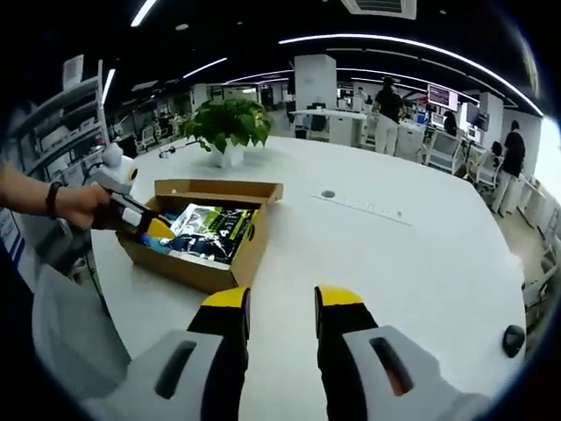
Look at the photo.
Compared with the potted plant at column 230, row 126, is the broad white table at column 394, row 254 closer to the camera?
yes
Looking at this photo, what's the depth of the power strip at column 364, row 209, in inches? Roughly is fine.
18 in
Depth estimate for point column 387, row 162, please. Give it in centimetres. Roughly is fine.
75 cm
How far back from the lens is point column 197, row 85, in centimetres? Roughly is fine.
478 cm
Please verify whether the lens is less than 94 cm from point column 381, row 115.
no
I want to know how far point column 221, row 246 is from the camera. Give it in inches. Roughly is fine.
11 in
